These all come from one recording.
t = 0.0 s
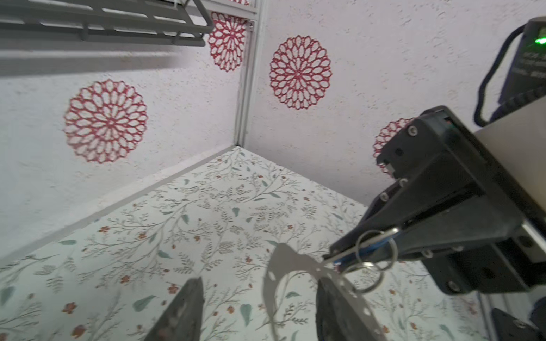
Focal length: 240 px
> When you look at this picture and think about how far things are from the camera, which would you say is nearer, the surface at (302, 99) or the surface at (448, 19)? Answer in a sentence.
Weighing the surface at (302, 99) against the surface at (448, 19) for camera distance, the nearer is the surface at (448, 19).
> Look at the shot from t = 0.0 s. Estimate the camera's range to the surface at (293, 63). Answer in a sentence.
Along the camera's viewing axis, the surface at (293, 63) is 29 inches out.
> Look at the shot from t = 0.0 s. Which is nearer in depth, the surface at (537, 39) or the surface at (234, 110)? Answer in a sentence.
Of the surface at (537, 39) and the surface at (234, 110), the lower depth value goes to the surface at (537, 39).
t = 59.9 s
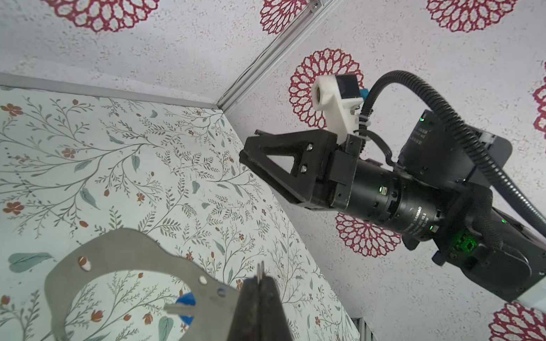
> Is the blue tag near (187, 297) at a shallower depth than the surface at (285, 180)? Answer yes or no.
No
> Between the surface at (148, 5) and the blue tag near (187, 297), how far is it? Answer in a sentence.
From the blue tag near (187, 297) to the surface at (148, 5) it is 17 inches.
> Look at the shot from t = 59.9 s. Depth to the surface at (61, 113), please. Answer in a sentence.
The surface at (61, 113) lies at roughly 12 inches from the camera.
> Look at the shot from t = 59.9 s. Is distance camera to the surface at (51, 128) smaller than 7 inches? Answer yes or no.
No
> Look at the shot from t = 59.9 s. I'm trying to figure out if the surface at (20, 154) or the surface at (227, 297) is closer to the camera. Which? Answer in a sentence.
Between the surface at (20, 154) and the surface at (227, 297), the one more in the foreground is the surface at (20, 154).
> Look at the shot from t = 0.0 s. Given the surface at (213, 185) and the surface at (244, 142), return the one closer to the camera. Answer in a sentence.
Of the two, the surface at (213, 185) and the surface at (244, 142), the one nearest the camera is the surface at (213, 185).
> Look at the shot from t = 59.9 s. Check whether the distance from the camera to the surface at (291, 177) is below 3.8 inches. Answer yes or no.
No
